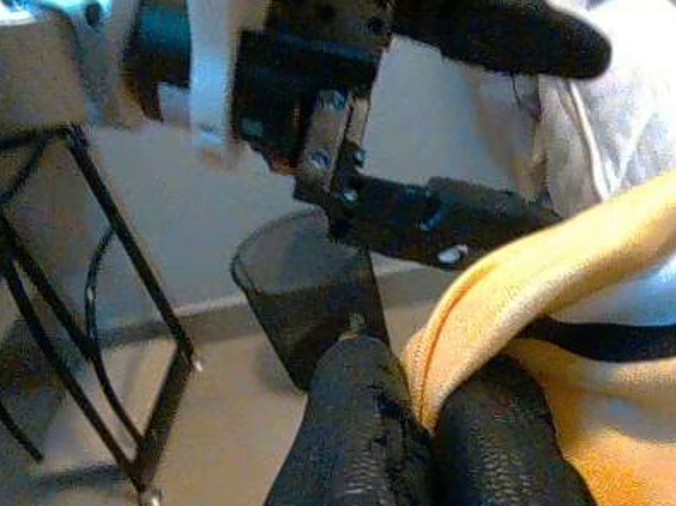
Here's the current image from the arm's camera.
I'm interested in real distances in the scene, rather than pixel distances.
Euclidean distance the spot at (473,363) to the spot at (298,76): 12.7 centimeters
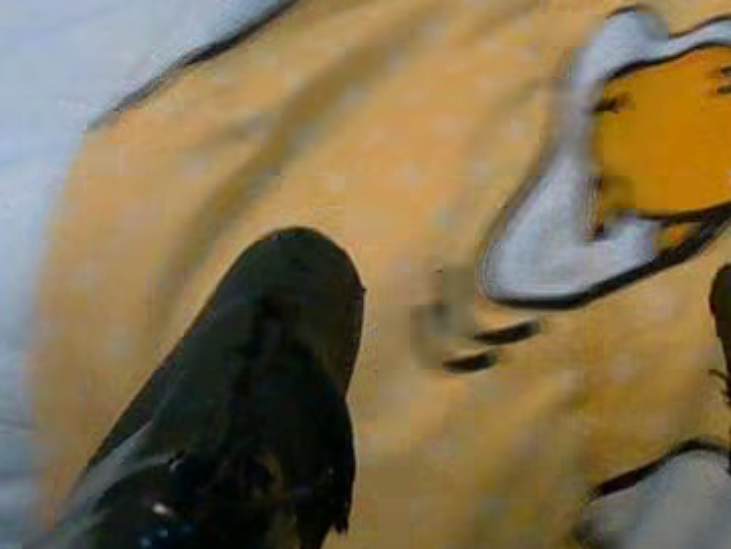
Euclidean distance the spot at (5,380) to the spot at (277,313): 30.0 centimeters
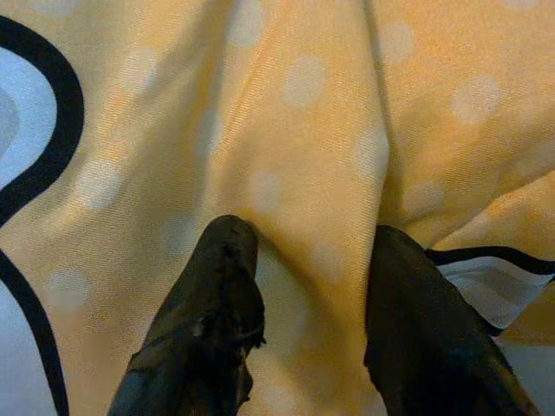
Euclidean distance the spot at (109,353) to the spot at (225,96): 7.8 centimeters
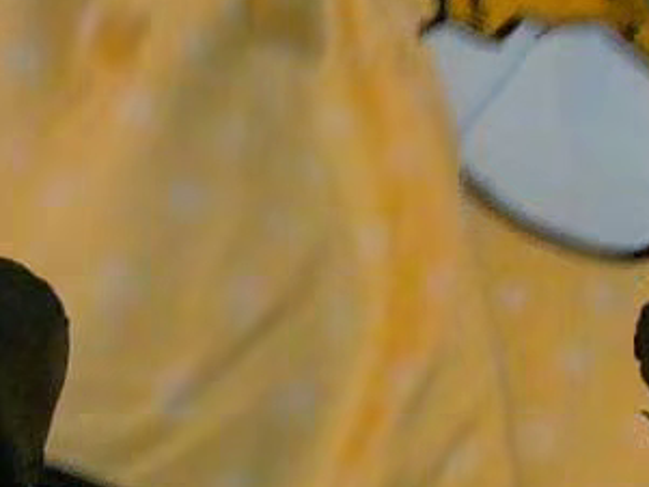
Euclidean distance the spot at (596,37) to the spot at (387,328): 18.5 centimeters
